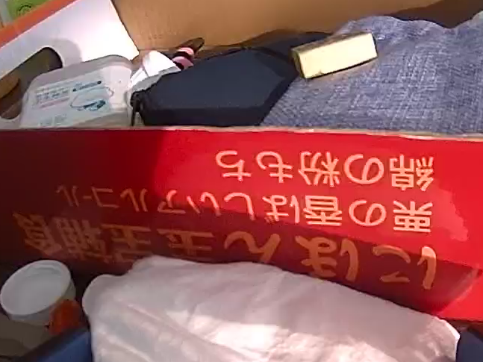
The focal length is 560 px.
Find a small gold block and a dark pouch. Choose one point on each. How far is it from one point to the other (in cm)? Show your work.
Small gold block: at (334, 53), depth ≈ 21.4 cm
Dark pouch: at (220, 89), depth ≈ 22.6 cm
Offset across the image ≈ 4.8 cm
Depth offset = 22.6 - 21.4 = 1.2 cm
Total distance = √(offset across the image² + depth offset²) = √(4.8² + 1.2²) = 4.9 cm
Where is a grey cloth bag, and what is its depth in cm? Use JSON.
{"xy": [419, 78], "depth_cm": 19.0}
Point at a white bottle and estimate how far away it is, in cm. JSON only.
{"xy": [79, 102], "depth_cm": 24.4}
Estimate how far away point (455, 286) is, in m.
0.16
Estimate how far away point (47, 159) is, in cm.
16.9
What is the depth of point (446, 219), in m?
0.14
